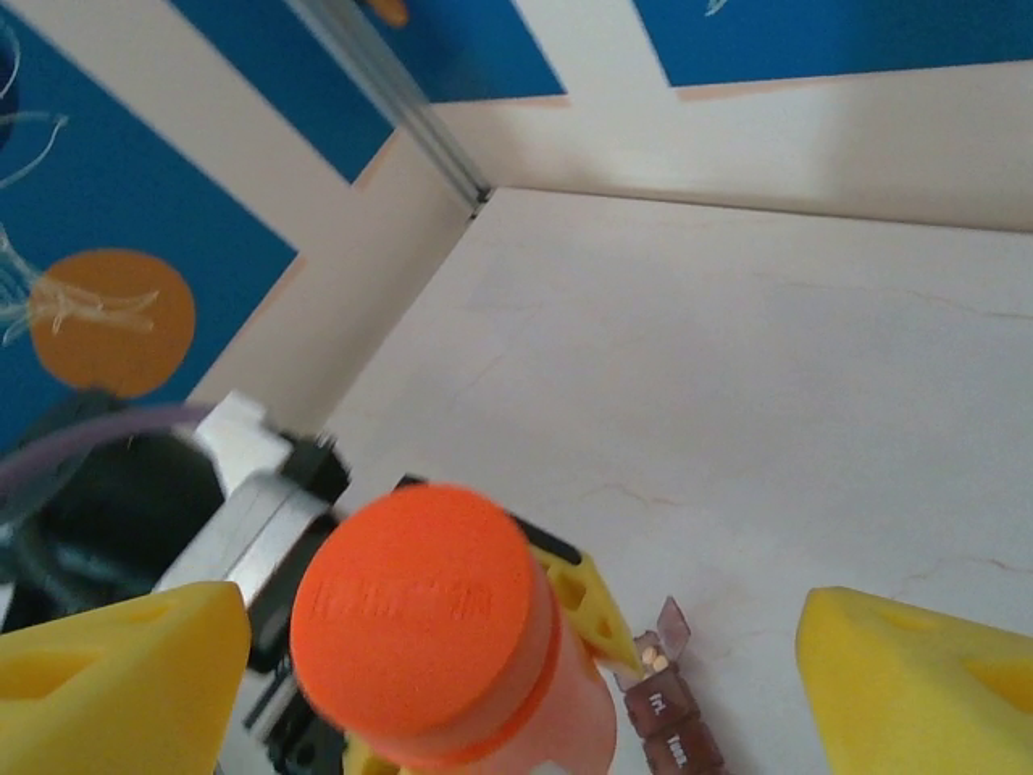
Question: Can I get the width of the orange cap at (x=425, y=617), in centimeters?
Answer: Approximately 4.9 centimeters.

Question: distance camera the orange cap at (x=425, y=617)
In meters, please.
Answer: That's 0.113 meters.

